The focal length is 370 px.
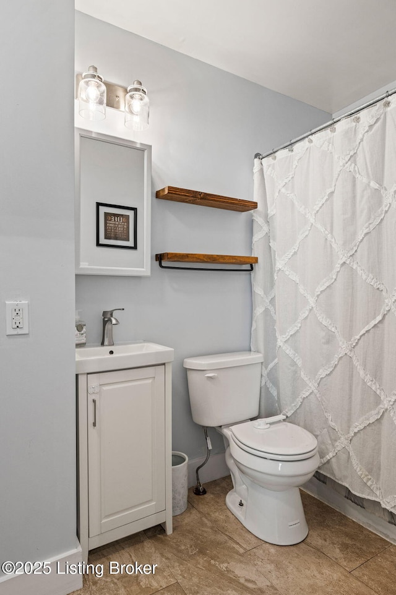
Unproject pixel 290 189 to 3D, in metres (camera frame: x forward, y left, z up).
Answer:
(2.17, -0.54, 0.63)

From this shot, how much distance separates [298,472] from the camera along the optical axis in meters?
1.64

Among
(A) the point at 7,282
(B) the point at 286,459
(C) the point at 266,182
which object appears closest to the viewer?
(A) the point at 7,282

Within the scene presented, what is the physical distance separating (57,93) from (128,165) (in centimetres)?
58

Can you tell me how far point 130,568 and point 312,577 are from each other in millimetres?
746

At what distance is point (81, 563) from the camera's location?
1485mm

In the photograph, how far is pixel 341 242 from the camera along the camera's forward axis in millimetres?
1870

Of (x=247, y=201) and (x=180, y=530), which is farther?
(x=247, y=201)

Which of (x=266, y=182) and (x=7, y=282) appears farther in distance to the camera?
(x=266, y=182)

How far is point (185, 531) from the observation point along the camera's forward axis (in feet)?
5.93

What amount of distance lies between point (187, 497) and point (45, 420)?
101 centimetres

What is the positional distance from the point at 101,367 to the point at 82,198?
0.83 meters

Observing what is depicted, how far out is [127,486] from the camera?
65.0 inches

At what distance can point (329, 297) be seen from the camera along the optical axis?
76.6 inches

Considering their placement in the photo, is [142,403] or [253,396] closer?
[142,403]

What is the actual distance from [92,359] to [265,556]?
3.75 feet

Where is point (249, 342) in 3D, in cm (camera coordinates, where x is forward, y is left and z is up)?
(249, -34, -30)

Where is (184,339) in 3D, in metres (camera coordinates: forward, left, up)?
(2.22, 0.08, -0.25)

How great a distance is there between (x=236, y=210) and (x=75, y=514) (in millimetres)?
1830

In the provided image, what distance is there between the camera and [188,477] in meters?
2.20

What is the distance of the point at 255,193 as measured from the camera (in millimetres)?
2426

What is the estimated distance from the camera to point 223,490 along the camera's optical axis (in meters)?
2.20

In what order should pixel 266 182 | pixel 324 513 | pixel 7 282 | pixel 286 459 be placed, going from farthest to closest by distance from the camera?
pixel 266 182 → pixel 324 513 → pixel 286 459 → pixel 7 282
